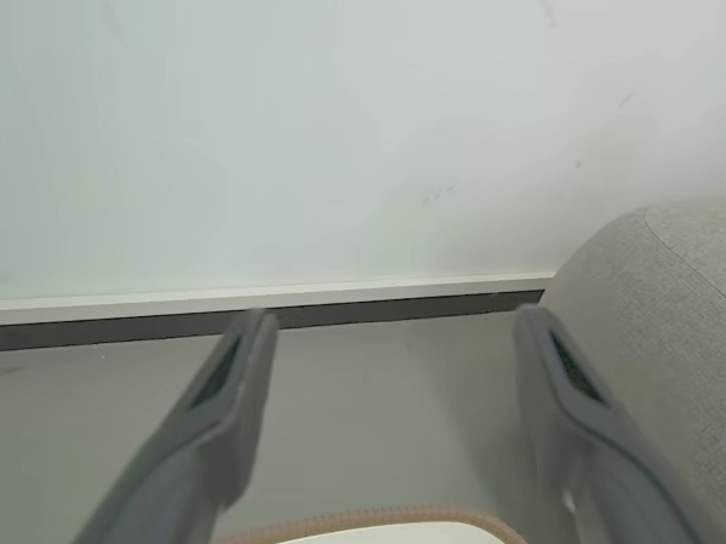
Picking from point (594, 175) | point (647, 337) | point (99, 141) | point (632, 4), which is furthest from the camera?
point (594, 175)

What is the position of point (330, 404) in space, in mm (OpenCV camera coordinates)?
(-38, 159, 711)

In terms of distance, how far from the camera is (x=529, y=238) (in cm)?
84.6

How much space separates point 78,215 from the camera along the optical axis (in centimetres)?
61.2

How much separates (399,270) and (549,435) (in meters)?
0.72

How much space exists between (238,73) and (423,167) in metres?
0.25

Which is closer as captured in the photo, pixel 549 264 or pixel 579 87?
pixel 579 87

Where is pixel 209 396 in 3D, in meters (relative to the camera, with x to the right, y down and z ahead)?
(-0.023, 0.019, 0.090)

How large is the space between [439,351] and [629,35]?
464mm

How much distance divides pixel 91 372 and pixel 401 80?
47.8cm

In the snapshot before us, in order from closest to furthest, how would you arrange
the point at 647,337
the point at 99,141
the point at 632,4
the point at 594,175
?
the point at 647,337
the point at 99,141
the point at 632,4
the point at 594,175

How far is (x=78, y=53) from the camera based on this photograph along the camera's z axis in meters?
0.52

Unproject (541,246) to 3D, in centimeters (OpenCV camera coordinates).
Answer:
(26.4, -3.8, 86.3)

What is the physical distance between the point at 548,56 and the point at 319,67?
0.27 meters

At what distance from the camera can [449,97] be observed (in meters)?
0.66

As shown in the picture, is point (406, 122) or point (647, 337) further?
point (406, 122)

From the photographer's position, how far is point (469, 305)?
88.8 centimetres

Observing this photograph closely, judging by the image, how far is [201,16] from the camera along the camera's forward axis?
53.1 cm

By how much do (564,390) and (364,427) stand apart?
62.9 centimetres

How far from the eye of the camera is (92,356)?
0.70 m

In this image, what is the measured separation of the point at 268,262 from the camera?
2.386 feet

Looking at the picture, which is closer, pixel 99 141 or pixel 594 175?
pixel 99 141

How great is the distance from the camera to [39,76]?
521 mm
